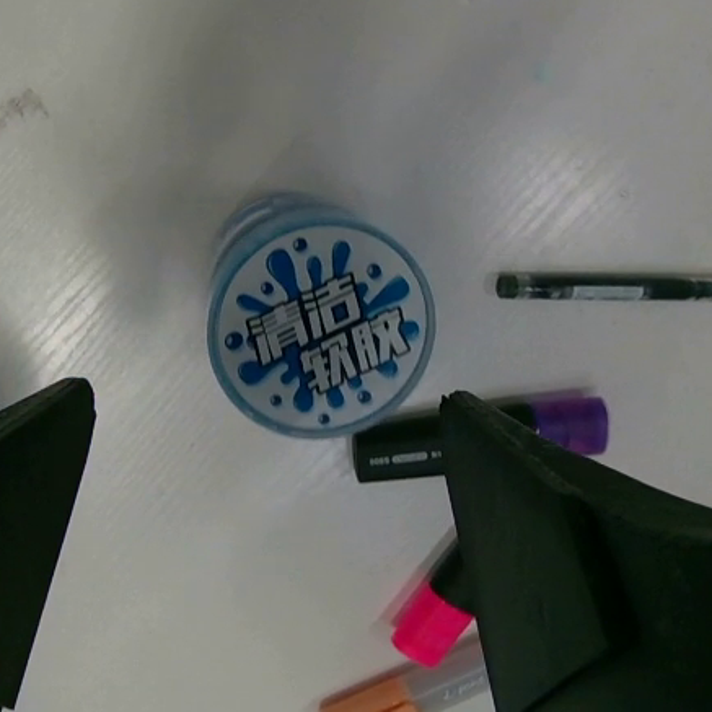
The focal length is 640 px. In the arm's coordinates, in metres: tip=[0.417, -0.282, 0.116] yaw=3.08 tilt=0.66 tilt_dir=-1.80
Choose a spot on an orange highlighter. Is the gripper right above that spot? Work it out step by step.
Orange highlighter: pixel (416, 688)
Where the gripper would land: (253, 363)
Gap right in the picture ≈ 0.080 m
Gap up in the picture ≈ -0.181 m
Picture right, in the arm's axes = (cos(yaw), sin(yaw)) = (cos(3.08), sin(3.08)) = (-0.998, 0.062)
Picture up, in the arm's axes = (-sin(yaw), cos(yaw)) = (-0.062, -0.998)
Move = gap right * picture right + gap up * picture up = 0.080 * (-0.998, 0.062) + (-0.181) * (-0.062, -0.998) = (-0.069, 0.186) m
Target = tip + move = (0.417, -0.282) + (-0.069, 0.186) = (0.348, -0.096) m
Distance to move = sqrt((-0.069)^2 + 0.186^2) = 0.198 m
Lined up (within 0.02 m)? 0.198 >= 0.02, so no
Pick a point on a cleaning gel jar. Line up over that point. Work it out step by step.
Cleaning gel jar: pixel (323, 321)
Where the gripper would land: (253, 363)
Gap right in the picture ≈ 0.019 m
Gap up in the picture ≈ 0.011 m
Picture right, in the arm's axes = (cos(yaw), sin(yaw)) = (cos(3.08), sin(3.08)) = (-0.998, 0.062)
Picture up, in the arm's axes = (-sin(yaw), cos(yaw)) = (-0.062, -0.998)
Move = gap right * picture right + gap up * picture up = 0.019 * (-0.998, 0.062) + 0.011 * (-0.062, -0.998) = (-0.020, -0.010) m
Target = tip + move = (0.417, -0.282) + (-0.020, -0.010) = (0.397, -0.292) m
Distance to move = sqrt((-0.020)^2 + (-0.010)^2) = 0.022 m
Lined up before the move (within 0.02 m)? 0.022 >= 0.02, so no
